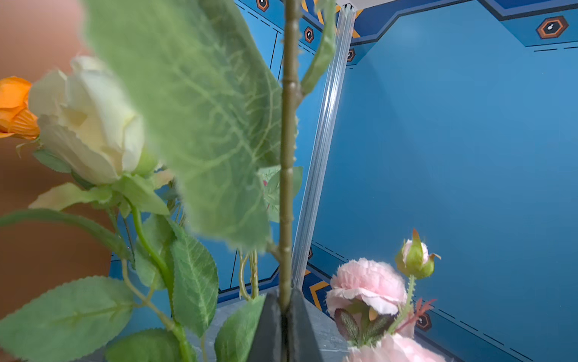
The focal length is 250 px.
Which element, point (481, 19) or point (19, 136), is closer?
point (19, 136)

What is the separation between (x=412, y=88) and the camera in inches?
28.23

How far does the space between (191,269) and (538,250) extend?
2.239 feet

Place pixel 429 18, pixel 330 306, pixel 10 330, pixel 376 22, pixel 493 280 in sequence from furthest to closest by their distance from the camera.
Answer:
pixel 376 22
pixel 429 18
pixel 493 280
pixel 330 306
pixel 10 330

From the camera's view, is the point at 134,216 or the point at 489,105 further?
the point at 489,105

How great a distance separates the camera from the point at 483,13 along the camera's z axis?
0.60 m

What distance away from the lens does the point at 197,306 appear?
0.16 m

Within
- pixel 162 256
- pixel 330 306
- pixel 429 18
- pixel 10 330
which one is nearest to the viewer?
pixel 10 330

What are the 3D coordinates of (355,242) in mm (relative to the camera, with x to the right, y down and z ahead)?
(208, 177, 824)

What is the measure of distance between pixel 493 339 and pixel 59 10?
1.03 metres

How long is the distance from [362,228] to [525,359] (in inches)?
16.02

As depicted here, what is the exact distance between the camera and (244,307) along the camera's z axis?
6.88 inches

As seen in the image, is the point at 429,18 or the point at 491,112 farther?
the point at 429,18

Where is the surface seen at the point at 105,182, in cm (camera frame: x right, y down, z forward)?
(-9.4, 0.0, 12.9)

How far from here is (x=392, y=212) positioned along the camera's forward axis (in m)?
0.75

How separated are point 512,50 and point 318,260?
76.2cm

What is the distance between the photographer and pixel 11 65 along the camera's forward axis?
0.38 m

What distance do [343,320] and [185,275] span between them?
0.15 meters

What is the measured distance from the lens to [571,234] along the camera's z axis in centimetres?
50.5

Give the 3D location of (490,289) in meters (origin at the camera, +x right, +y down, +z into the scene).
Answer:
(0.443, 0.220, 0.588)

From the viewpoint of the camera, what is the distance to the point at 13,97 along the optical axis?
260 mm

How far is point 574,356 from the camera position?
0.50 metres

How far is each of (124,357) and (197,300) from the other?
0.154ft
